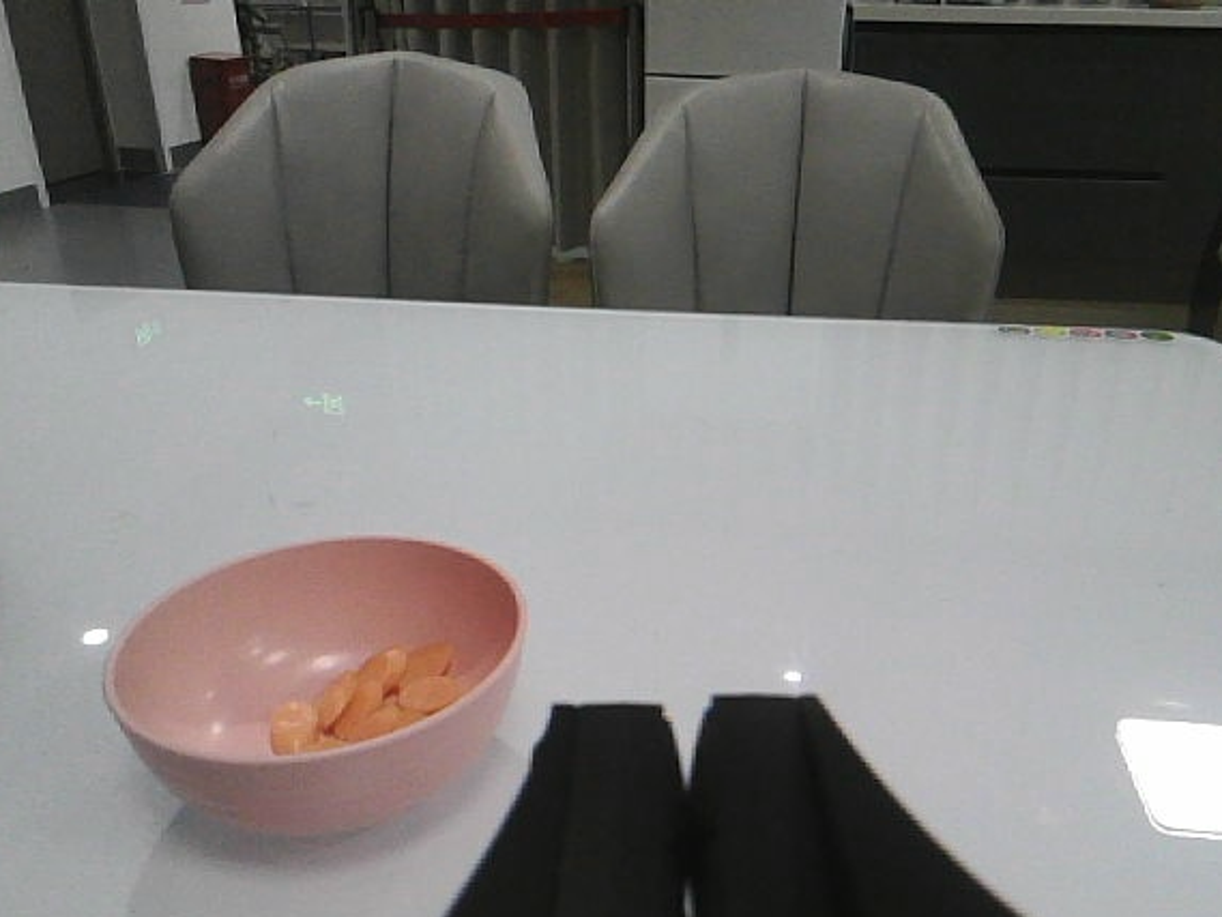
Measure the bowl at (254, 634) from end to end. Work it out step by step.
Real span ≈ 11.9 cm
Opposite edges: (111, 710), (517, 665)
Span in the image = √((517 − 111)² + (710 − 665)²) = 408 px
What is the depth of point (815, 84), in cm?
130.7
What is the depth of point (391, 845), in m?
0.349
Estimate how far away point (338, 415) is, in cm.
69.0
